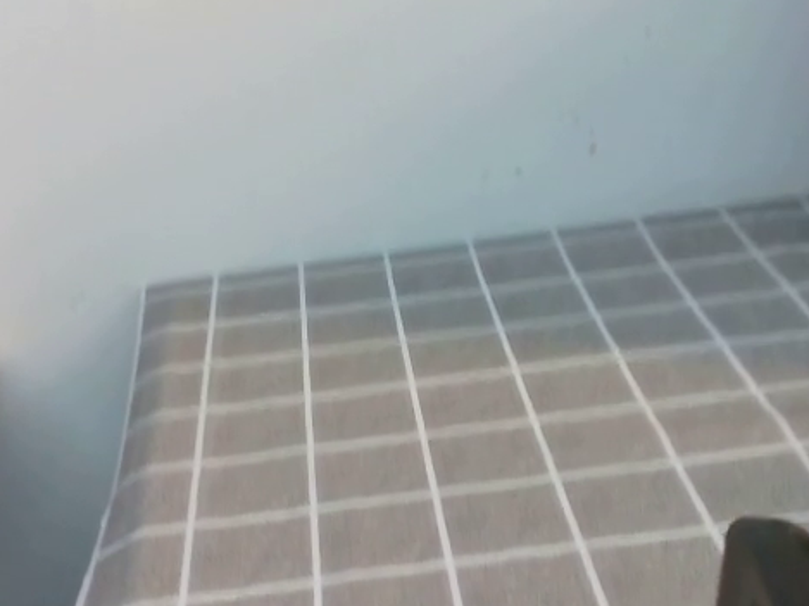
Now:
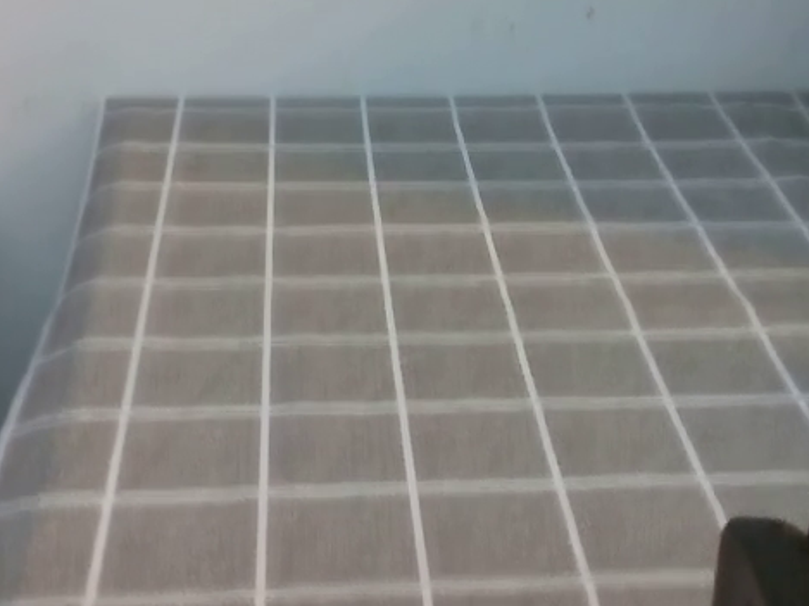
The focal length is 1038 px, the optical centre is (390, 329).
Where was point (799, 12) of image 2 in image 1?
[795, 122]
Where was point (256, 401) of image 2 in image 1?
[307, 573]
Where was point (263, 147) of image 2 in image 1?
[295, 315]
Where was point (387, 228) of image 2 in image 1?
[420, 382]
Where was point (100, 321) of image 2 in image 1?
[154, 510]
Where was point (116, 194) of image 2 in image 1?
[161, 379]
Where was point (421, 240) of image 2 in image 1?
[454, 389]
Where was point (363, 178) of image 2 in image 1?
[392, 334]
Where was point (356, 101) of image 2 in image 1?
[379, 257]
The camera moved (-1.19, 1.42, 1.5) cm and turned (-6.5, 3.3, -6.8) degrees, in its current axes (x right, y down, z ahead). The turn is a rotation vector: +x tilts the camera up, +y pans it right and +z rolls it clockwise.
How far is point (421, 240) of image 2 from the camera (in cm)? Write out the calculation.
Match in image 1: (454, 389)
Lens distortion: small
Corrected for the turn = (454, 389) rotated by (6.5, -3.3, 6.8) degrees = (394, 275)
Parallax in y = 275 − 240 = 35 px
Pixels from centre = 275 − 329 = -54 px
Depth = (focal length × move down − pixels from centre × move ahead) / parallax = (1038 × 1.42 − (-54) × 1.5) / 35 = (1473.96 − (-81)) / 35 = 1554.96 / 35 = 44.4 cm
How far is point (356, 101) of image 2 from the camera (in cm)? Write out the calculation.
Match in image 1: (379, 257)
Lens distortion: small
Corrected for the turn = (379, 257) rotated by (6.5, -3.3, 6.8) degrees = (334, 133)
Parallax in y = 133 − 101 = 32 px
Pixels from centre = 133 − 329 = -196 px
Depth = (focal length × move down − pixels from centre × move ahead) / parallax = (1038 × 1.42 − (-196) × 1.5) / 32 = (1473.96 − (-294)) / 32 = 1767.96 / 32 = 55.2 cm
